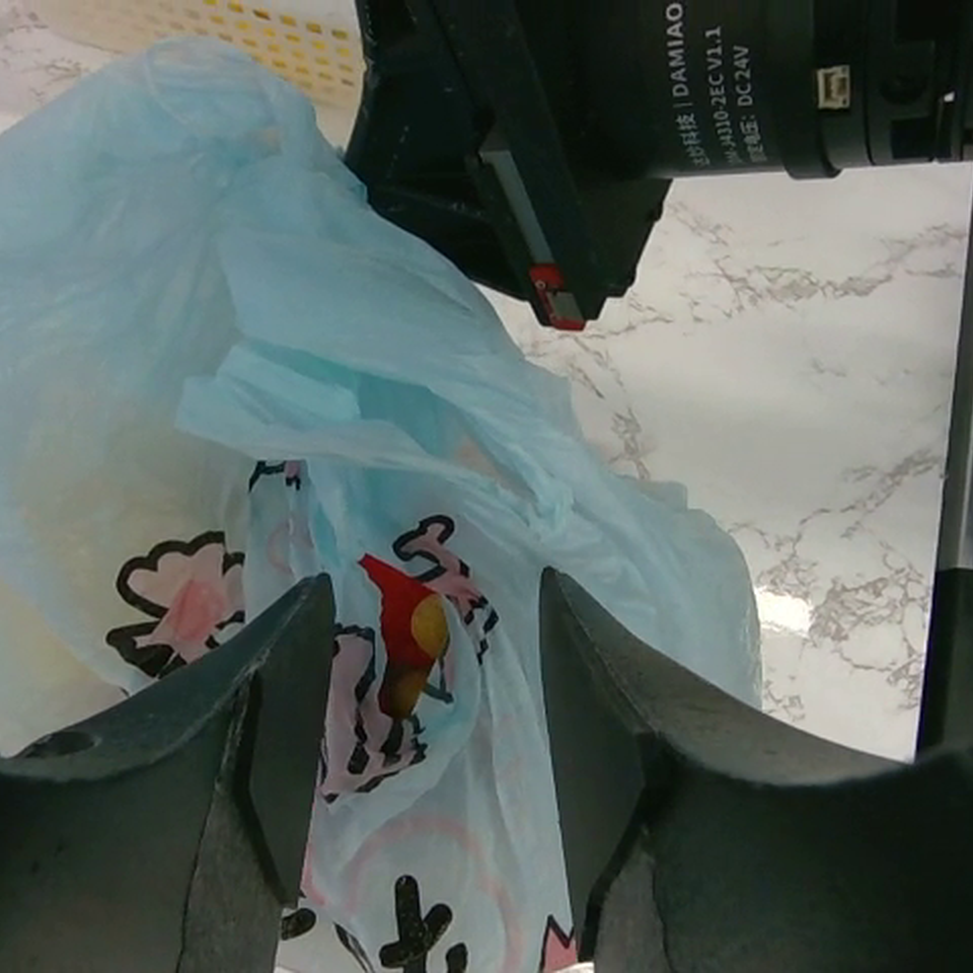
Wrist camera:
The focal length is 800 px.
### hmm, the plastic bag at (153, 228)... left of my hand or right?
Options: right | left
left

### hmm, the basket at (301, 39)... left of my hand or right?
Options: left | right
left

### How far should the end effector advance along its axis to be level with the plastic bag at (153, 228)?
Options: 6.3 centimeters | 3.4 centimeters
6.3 centimeters

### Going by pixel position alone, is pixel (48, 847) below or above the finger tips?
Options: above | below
below

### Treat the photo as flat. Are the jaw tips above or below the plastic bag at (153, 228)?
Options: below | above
below

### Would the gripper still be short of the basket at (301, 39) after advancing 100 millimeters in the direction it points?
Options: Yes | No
Yes

